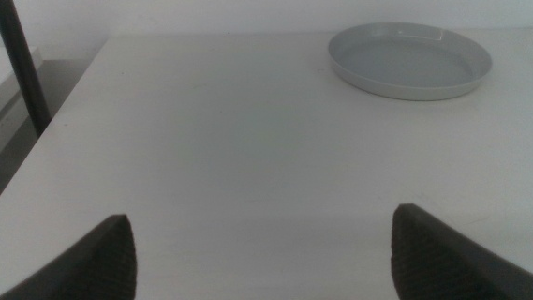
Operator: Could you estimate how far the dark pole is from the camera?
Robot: 429 mm
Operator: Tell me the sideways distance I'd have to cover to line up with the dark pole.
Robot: Left: 224 mm
